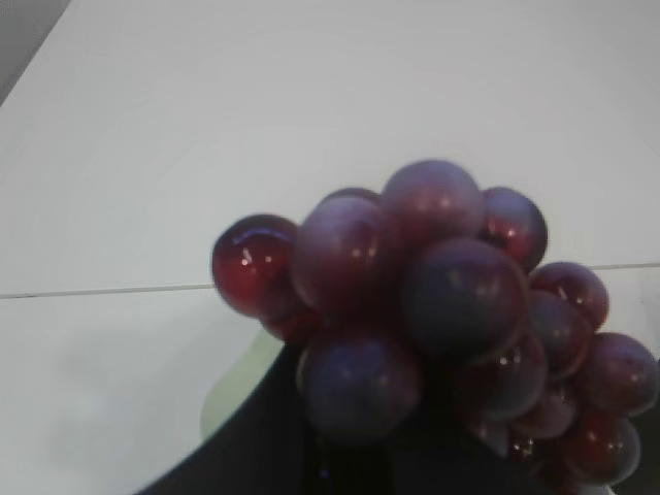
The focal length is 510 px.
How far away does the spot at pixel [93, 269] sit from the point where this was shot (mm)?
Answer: 443 mm
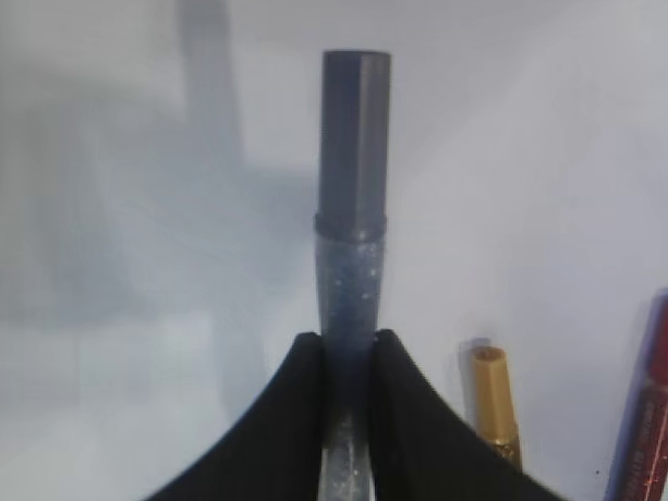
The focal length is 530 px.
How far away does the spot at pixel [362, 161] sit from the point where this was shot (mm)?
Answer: 95 mm
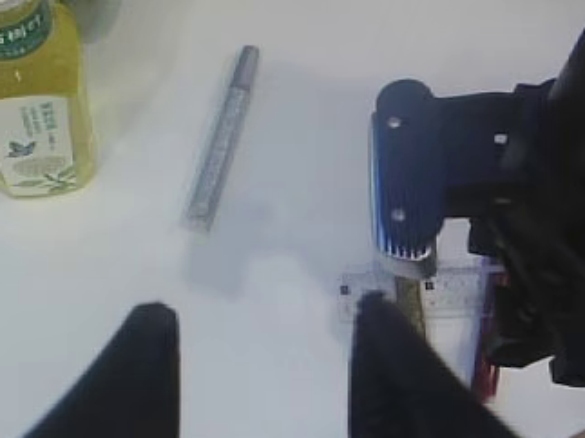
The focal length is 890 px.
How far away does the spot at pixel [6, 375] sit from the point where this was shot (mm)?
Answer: 488 mm
